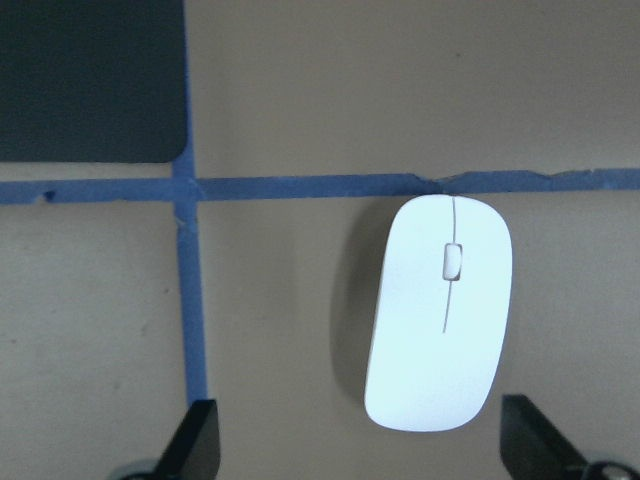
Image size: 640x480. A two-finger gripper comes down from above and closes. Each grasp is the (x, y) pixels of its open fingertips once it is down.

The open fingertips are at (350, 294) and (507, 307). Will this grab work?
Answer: Yes

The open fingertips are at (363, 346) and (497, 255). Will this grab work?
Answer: No

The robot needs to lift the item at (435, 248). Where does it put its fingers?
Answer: [[345, 299], [510, 315]]

